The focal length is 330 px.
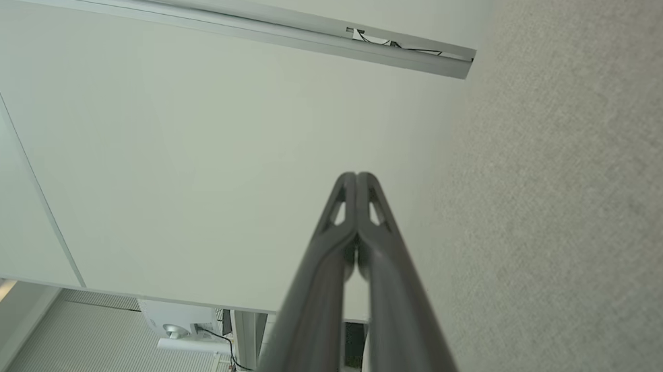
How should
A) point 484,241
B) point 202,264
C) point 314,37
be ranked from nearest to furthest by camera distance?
point 484,241 < point 314,37 < point 202,264

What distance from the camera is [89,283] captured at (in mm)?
1271

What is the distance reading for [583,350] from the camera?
0.156 m

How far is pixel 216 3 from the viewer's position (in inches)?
24.50

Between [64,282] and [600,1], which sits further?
[64,282]

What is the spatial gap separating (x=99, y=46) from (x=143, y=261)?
73.3 cm

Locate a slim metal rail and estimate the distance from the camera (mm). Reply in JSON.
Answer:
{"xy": [201, 11], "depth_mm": 640}

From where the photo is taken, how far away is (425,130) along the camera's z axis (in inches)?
29.37

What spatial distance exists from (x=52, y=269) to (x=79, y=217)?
0.354 m

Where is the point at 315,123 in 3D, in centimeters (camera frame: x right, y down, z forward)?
(-3.6, -14.8, 76.6)

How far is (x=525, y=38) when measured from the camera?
24.0cm

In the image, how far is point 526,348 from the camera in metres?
0.196

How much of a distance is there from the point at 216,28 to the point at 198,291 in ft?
3.147

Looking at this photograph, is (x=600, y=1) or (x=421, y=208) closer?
(x=600, y=1)

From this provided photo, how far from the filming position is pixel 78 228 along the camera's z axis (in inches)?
43.12

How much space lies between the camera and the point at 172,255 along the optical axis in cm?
114.0

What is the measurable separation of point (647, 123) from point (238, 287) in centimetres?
124.9

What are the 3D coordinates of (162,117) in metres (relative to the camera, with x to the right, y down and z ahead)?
(-0.399, -0.164, 0.800)
